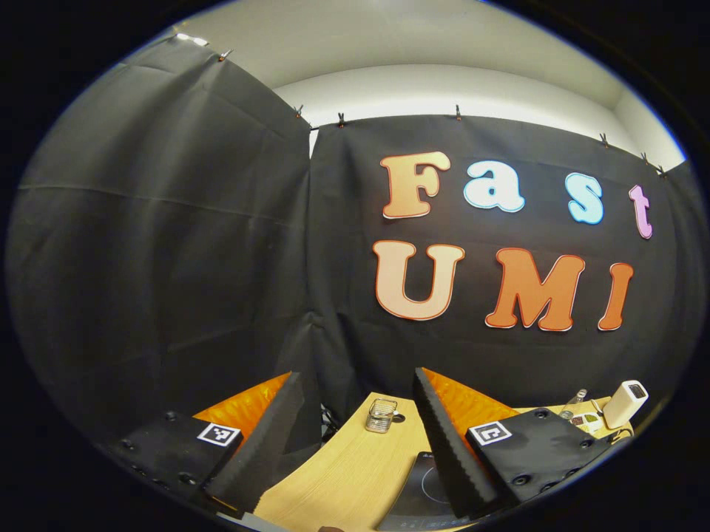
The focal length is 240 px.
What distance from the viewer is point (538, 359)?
60.4 centimetres

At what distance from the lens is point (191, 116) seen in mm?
382

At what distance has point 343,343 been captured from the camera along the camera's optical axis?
982mm

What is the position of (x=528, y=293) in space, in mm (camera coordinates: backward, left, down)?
(-644, -590, 106)

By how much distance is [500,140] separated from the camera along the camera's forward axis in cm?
68.1

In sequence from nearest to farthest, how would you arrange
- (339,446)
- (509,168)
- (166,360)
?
(166,360) < (339,446) < (509,168)

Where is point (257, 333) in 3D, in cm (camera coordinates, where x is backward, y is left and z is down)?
(-68.9, 31.3, 24.7)

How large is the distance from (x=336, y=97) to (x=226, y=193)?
0.91 meters

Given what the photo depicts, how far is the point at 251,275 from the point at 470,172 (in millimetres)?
860

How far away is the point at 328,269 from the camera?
0.98 meters

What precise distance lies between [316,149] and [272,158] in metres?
0.32

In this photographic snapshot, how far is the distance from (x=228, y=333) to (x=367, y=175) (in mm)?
822

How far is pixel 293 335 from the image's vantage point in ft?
2.86

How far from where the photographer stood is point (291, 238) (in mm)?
878

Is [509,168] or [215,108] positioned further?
[509,168]

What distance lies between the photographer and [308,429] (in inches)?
33.71

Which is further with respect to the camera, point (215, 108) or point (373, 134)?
point (373, 134)

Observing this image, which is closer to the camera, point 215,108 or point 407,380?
point 215,108

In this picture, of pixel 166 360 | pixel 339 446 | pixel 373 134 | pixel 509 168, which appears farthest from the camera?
pixel 373 134

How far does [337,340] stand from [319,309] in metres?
0.17

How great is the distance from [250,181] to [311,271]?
483 mm

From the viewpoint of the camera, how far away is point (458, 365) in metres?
0.74

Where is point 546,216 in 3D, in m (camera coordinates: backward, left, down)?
(-0.619, -0.677, -0.202)
